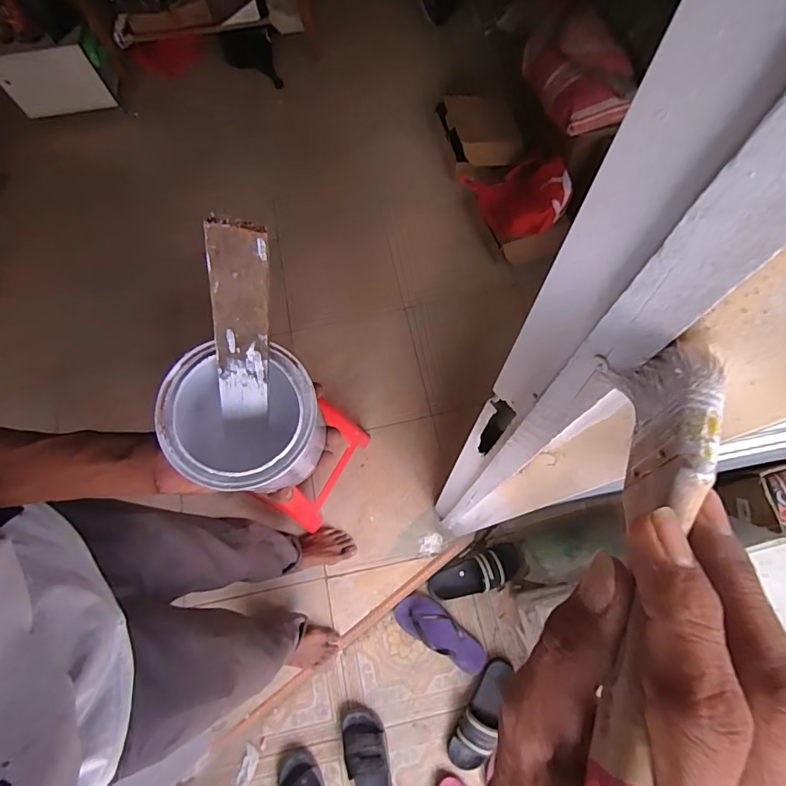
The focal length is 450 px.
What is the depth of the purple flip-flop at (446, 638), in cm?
122.5
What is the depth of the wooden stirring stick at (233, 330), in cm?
29.6
